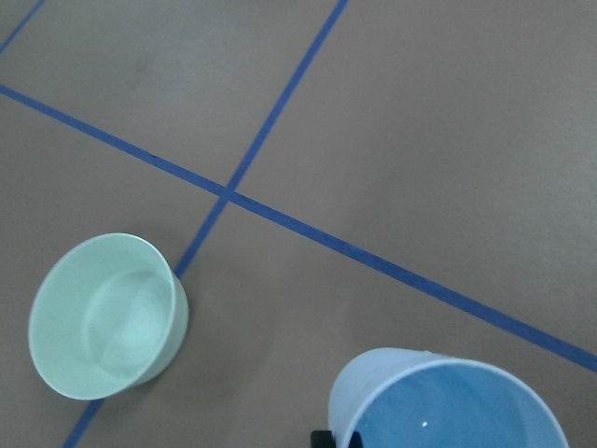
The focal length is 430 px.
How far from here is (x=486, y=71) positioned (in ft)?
1.260

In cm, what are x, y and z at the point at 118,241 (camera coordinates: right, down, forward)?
(-14.5, 1.5, 34.5)

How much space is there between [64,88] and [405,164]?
40.6 cm

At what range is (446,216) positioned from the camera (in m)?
0.340

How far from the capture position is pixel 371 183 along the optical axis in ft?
1.200

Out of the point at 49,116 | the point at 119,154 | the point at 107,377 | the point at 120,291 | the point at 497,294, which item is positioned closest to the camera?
the point at 497,294

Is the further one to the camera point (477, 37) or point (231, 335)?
point (477, 37)

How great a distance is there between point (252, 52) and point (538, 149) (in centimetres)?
29.2

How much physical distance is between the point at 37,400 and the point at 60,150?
25.4 centimetres

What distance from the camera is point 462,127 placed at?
368mm

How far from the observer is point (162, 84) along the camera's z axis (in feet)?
1.541

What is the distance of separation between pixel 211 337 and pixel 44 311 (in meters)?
0.135

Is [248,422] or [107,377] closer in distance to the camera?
[248,422]

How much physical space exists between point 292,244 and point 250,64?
0.209 m

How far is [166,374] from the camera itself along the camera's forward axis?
34.0cm

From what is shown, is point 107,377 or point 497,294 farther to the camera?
point 107,377

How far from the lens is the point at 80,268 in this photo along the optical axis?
35.9 cm

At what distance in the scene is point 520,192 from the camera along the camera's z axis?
33.4 centimetres

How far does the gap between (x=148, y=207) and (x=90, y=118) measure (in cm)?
14.9

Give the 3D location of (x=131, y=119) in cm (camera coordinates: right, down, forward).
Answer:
(-17.8, -10.9, 45.9)

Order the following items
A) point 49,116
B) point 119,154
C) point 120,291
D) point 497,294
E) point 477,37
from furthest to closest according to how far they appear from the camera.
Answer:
1. point 49,116
2. point 119,154
3. point 477,37
4. point 120,291
5. point 497,294

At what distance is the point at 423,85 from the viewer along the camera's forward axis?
39.3cm

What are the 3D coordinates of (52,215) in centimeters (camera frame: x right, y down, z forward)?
(-24.7, -0.7, 43.2)
